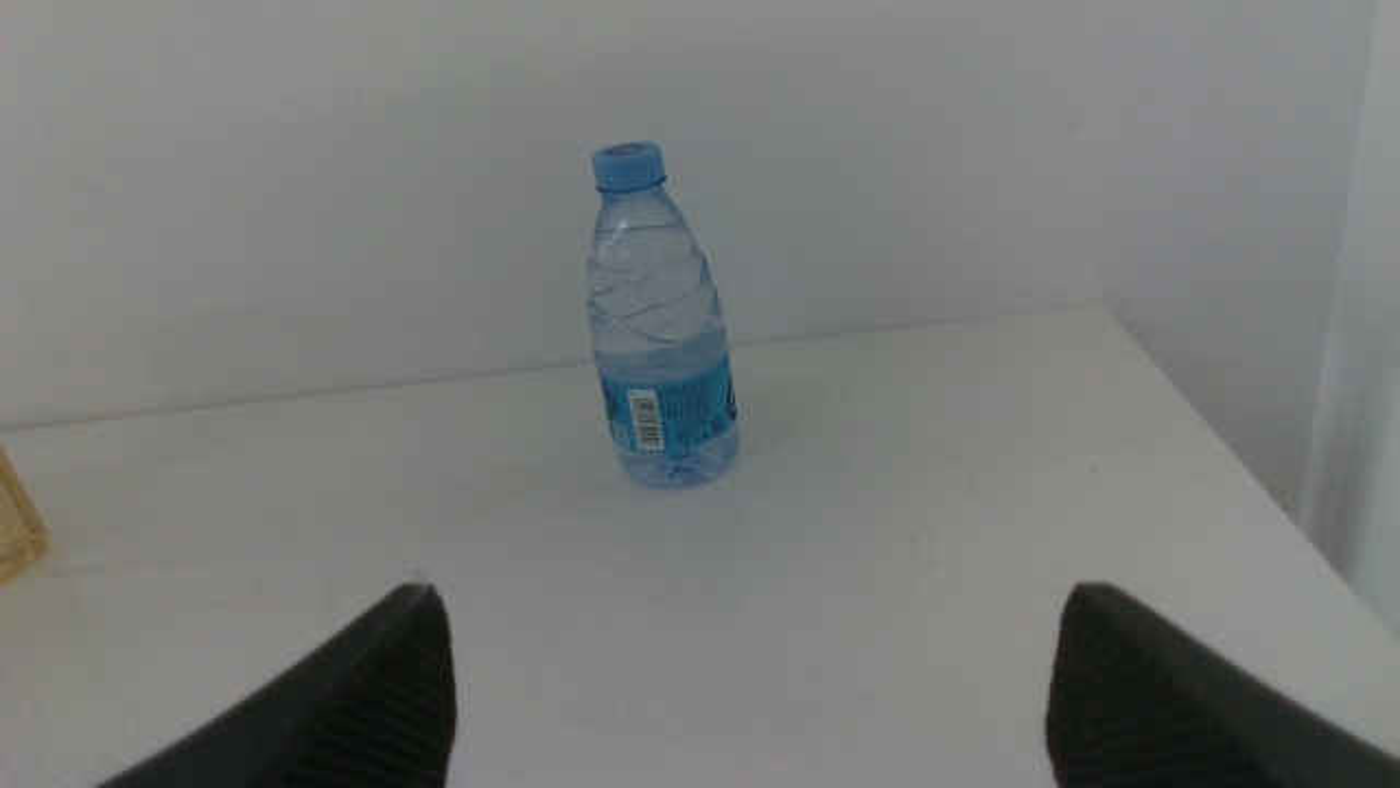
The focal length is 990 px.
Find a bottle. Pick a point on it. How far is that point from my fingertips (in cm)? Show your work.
Where the fingertips would meet: at (754, 657), depth ≈ 11.9 cm
Bottle: at (652, 298), depth ≈ 44.9 cm
Ahead = object depth − fingertip depth = 44.9 − 11.9 = 33.0 cm
Right of the fingertips ≈ -2.8 cm
Down from the fingertips ≈ -7.4 cm
Straight-line distance = √(ahead² + right² + down²) = √(33.0² + (-2.8)² + (-7.4)²) = 33.9 cm
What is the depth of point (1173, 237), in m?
0.601
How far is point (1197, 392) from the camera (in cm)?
65.0
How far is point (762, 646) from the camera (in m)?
0.381
